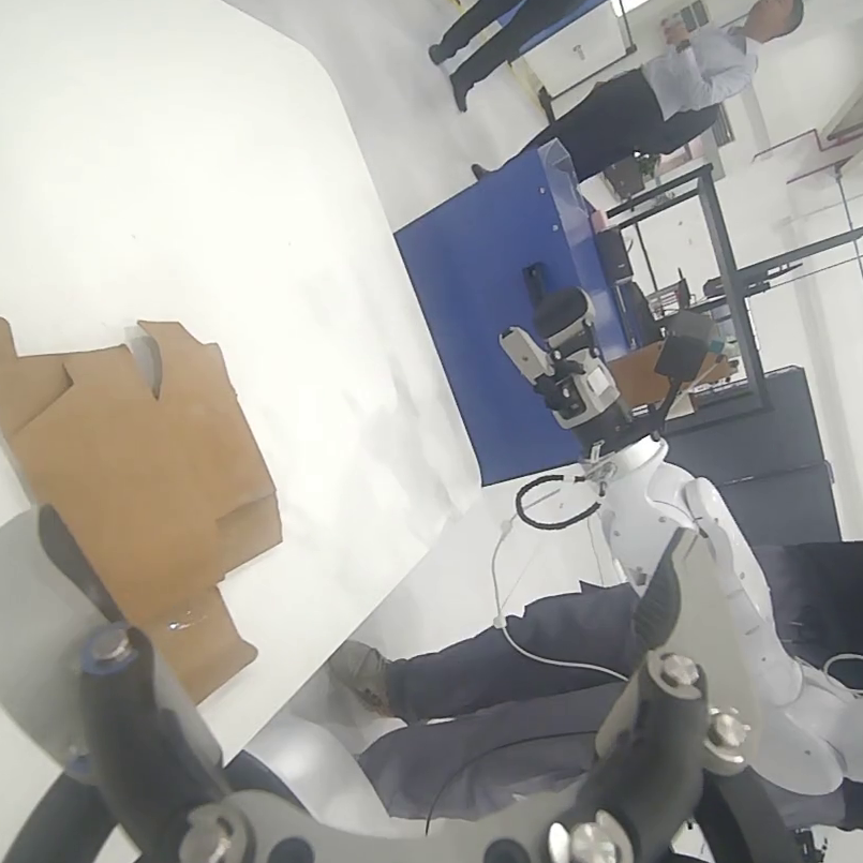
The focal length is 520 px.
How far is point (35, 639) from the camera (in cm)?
7.6
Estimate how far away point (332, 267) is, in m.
0.537
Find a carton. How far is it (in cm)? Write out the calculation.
Pixel: (135, 469)
Endpoints: (93, 351), (227, 681)
Apparent size = √((227 − 93)² + (681 − 351)²) = 356 px
Physical size ≈ 20.9 cm
Depth = focal length × physical size ÷ apparent size = 520 × 20.9 ÷ 356 = 30.5 cm
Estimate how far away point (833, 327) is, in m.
4.462
